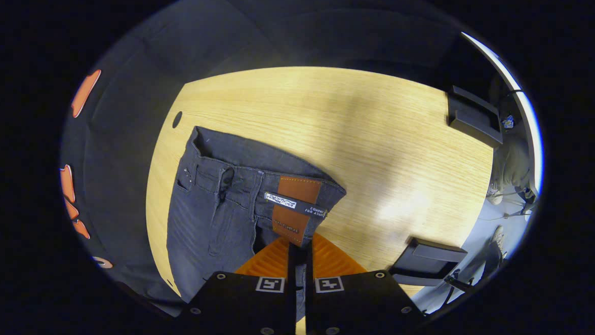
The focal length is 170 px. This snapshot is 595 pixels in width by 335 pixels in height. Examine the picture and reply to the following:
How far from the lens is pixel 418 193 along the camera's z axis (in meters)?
0.125

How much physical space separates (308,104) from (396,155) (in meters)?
0.121

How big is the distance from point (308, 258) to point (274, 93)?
22.7cm

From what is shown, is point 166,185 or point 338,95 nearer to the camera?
point 338,95

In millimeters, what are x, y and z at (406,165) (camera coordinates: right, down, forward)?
(108, -2, 134)

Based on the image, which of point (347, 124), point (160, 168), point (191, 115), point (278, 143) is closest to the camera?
point (347, 124)

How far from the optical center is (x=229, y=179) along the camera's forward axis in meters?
0.179

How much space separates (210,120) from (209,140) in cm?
5.1

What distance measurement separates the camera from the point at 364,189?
0.148 metres

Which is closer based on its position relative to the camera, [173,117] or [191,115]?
[191,115]

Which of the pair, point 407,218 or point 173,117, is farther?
point 173,117

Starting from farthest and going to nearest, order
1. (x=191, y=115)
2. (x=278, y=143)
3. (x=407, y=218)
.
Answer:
(x=191, y=115) → (x=278, y=143) → (x=407, y=218)

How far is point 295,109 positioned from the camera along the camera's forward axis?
192mm

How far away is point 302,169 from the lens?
0.167 metres

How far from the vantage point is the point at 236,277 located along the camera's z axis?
0.061 meters

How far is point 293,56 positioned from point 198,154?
0.641m

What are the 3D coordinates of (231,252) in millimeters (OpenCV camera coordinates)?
(-86, 125, 172)

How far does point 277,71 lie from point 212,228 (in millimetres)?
288

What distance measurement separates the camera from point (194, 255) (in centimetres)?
21.8

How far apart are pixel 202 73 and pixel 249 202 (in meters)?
0.588

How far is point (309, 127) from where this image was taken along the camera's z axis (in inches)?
7.09

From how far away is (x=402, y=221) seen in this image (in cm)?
12.7

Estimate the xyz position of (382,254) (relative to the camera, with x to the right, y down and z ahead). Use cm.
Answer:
(8.6, 10.0, 12.7)
